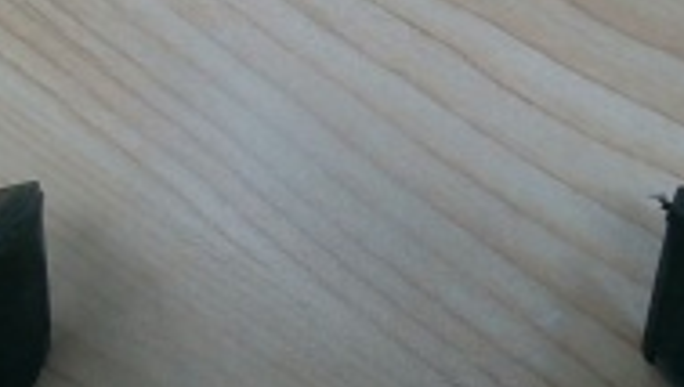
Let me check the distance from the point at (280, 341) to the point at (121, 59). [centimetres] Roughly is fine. 5 centimetres
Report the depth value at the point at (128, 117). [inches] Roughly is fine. 5 inches
